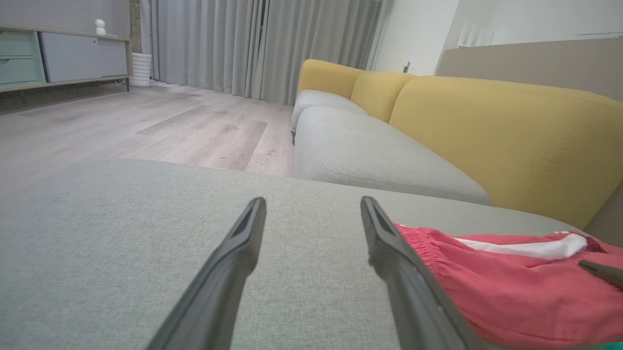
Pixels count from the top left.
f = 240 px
> Which one is more distant from the lens: the point at 86,57 or the yellow backrest located at 487,126? Reply in plain English.
Between the point at 86,57 and the yellow backrest located at 487,126, the one lying at greater depth is the point at 86,57.
> Tell me the distance between the camera and the point at 479,33. Use cm. Reply in plain English.
Judging by eye, the point at 479,33 is 158.6 cm from the camera.
> Identify the one closer to the camera: the point at 463,79 or the point at 492,172. Reply in plain English.
Between the point at 492,172 and the point at 463,79, the nearer to the camera turns out to be the point at 492,172.
> Report the depth value at the point at 150,21. Use cm. Reply in plain English.
The distance between the lens and the point at 150,21 is 290.5 cm.
